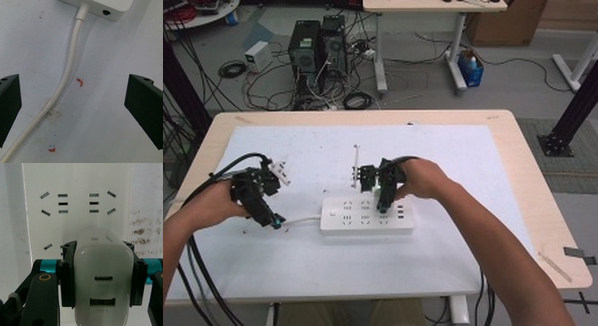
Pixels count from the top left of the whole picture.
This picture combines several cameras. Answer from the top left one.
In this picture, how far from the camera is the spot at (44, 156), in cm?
About 19.1 cm from the camera.
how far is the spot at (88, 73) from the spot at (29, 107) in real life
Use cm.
Looks like 8.7 cm.
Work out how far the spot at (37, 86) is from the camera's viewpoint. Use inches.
7.2 in, roughly.
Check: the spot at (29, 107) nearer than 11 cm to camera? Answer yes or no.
No
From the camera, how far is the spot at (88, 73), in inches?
Around 7.3 in.
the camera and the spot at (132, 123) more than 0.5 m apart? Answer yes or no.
No
